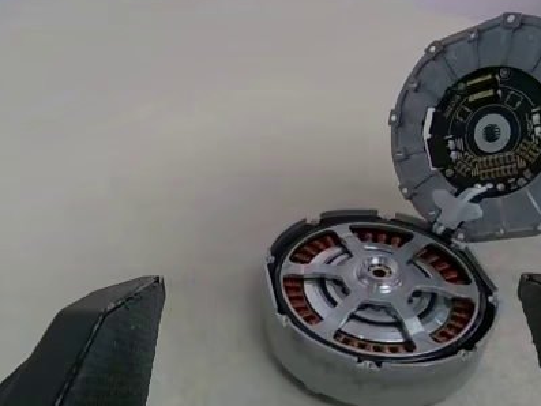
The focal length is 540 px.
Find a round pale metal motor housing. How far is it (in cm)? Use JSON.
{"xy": [383, 311], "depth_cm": 18.9}
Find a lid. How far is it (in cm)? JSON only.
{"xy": [502, 123], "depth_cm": 19.3}
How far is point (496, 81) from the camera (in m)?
0.187
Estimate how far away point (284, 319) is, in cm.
18.1
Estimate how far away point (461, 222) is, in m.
0.211
